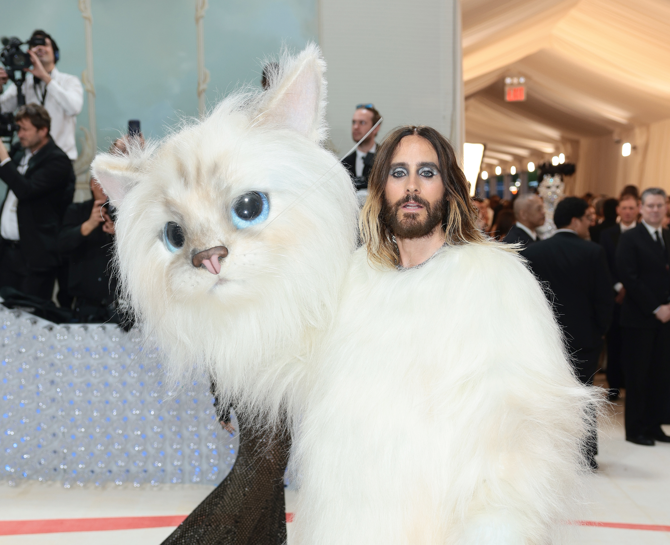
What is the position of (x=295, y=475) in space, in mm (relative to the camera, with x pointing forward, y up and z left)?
(1546, -509, 100)

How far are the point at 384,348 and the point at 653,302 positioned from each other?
137 inches

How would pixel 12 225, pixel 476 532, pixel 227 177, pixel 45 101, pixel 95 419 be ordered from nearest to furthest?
pixel 476 532
pixel 227 177
pixel 95 419
pixel 12 225
pixel 45 101

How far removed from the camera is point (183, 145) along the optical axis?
4.45 feet

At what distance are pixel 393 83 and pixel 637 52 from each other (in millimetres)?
4036

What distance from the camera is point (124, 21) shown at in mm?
5508

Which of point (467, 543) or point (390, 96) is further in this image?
point (390, 96)

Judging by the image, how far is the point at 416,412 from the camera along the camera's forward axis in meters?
1.22

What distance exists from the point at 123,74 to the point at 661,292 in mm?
4716

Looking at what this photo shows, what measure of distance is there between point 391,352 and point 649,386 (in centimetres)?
372

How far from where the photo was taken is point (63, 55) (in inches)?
214

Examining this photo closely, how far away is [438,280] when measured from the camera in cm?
130

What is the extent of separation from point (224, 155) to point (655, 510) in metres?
2.95

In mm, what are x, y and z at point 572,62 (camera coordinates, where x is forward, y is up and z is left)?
(8500, 2906, -3284)

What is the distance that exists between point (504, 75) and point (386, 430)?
9.72 m

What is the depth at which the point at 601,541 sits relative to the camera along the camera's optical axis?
108 inches

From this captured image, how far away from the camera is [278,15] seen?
534 cm

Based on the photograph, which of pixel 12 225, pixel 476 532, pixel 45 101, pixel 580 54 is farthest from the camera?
pixel 580 54

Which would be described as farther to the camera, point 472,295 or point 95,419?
point 95,419

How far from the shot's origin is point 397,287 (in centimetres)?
134

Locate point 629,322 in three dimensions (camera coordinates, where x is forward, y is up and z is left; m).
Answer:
(4.23, -0.34, -2.03)

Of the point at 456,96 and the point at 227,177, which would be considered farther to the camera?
the point at 456,96

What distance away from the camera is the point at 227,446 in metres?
3.20
